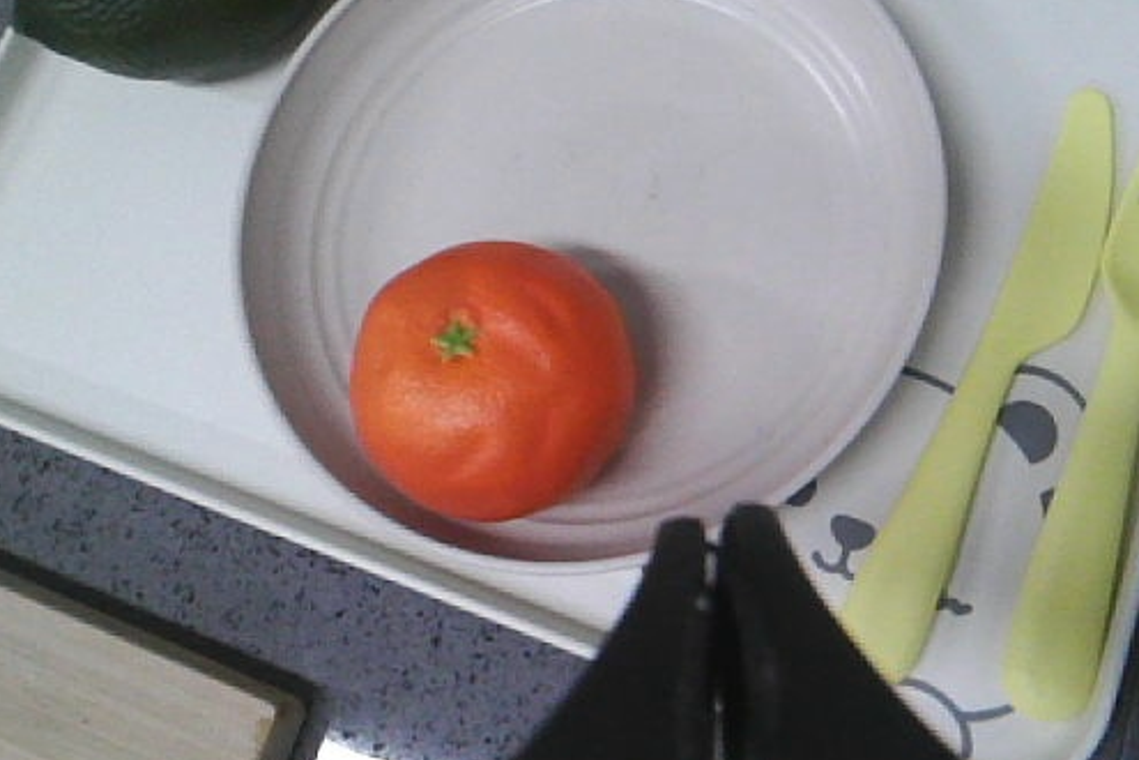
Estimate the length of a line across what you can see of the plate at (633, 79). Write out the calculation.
Real span ≈ 19.7 cm
Edge pixels: (242, 224), (944, 224)
Span in the image = 944 − 242 = 702 px
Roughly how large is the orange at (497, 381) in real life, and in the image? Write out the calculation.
Real span ≈ 7.0 cm
Edge pixels: (350, 381), (636, 381)
Span in the image = 636 − 350 = 286 px
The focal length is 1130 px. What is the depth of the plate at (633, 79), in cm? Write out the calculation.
Distance from the camera = focal length × real span / span in the image = 1130 × 19.7 / 702 = 31.7 cm
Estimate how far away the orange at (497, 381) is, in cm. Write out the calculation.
Distance from the camera = focal length × real span / span in the image = 1130 × 7.0 / 286 = 27.7 cm
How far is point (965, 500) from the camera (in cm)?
29.7
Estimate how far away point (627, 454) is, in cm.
31.6
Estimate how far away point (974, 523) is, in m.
0.30
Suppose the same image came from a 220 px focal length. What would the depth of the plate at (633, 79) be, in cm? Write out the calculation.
Distance from the camera = focal length × real span / span in the image = 220 × 19.7 / 702 = 6.2 cm
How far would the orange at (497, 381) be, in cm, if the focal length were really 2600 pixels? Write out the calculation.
Distance from the camera = focal length × real span / span in the image = 2600 × 7.0 / 286 = 63.6 cm
